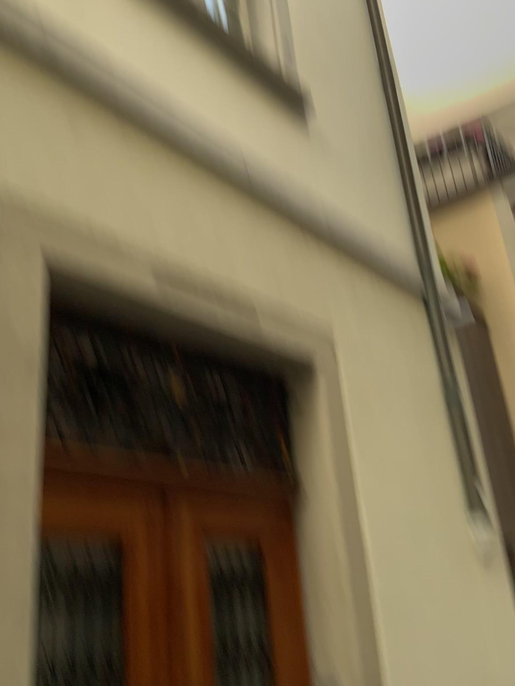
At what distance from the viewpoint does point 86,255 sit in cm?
255

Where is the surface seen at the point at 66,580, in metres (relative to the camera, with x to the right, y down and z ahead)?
(-0.66, 0.82, 2.48)

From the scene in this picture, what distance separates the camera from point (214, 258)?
3127mm

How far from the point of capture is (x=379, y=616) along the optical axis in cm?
329

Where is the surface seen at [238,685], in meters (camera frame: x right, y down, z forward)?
(-0.08, 1.42, 2.98)

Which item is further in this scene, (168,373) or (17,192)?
(168,373)

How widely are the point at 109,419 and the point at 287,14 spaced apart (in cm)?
343

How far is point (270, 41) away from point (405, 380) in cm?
233

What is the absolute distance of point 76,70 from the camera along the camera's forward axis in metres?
2.74

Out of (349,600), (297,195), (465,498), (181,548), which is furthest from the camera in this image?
(465,498)

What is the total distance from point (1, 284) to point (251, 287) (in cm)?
131

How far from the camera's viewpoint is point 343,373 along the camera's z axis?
3.72 meters

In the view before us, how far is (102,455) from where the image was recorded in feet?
8.52

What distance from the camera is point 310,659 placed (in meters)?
3.22

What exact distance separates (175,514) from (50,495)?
1.96ft

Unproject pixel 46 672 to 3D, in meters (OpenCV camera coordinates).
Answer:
(-0.69, 1.07, 2.34)

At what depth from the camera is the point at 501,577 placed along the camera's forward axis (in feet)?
14.8

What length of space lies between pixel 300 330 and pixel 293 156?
3.83ft

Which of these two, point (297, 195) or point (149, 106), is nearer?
point (149, 106)

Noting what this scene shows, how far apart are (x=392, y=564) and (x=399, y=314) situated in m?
1.67

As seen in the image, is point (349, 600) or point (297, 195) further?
point (297, 195)

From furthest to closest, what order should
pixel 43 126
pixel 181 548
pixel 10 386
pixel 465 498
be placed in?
1. pixel 465 498
2. pixel 181 548
3. pixel 43 126
4. pixel 10 386

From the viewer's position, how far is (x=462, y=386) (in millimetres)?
4914
